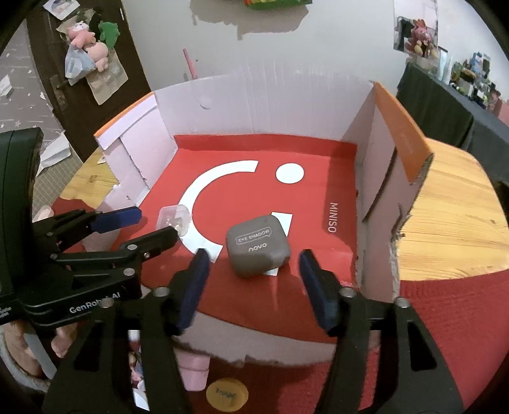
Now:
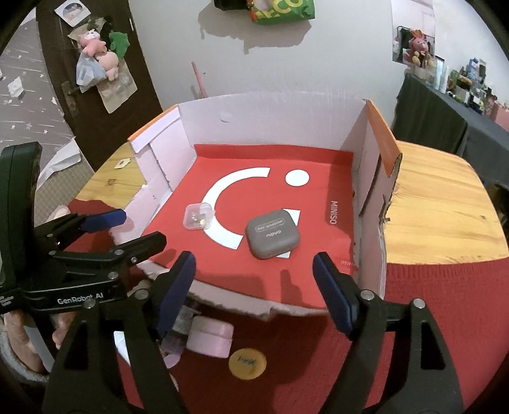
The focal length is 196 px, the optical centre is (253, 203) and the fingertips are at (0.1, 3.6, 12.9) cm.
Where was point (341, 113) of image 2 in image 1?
[343, 97]
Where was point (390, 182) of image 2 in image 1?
[412, 190]
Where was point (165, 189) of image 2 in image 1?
[141, 188]
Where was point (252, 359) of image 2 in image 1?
[231, 392]
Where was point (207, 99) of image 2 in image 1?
[186, 84]
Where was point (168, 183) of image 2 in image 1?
[144, 181]
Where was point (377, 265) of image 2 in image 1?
[384, 283]
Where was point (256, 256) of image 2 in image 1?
[237, 273]
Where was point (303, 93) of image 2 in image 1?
[297, 74]
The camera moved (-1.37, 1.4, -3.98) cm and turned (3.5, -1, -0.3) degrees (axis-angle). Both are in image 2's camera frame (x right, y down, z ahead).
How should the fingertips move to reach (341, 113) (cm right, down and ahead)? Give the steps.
In image 1: (343, 97)
Lens distortion: too large to triangulate
Estimated depth ≈ 20.9 cm
Right of the camera ≈ 11.0 cm
Down from the camera ≈ -11.2 cm
From the fingertips = (right, down, depth) - fingertips = (11.0, -11.2, 20.9) - (0.1, 3.6, 12.9) = (10.9, -14.8, 8.0) cm
Would closing now pinch that exact spot? no
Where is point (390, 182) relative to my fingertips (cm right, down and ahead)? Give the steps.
In image 1: (412, 190)
Lens distortion: too large to triangulate
Estimated depth ≈ 12.4 cm
Right of the camera ≈ 10.6 cm
Down from the camera ≈ -1.6 cm
From the fingertips = (right, down, depth) - fingertips = (10.6, -1.6, 12.4) - (0.1, 3.6, 12.9) = (10.5, -5.2, -0.5) cm
Would closing now pinch that exact spot? no
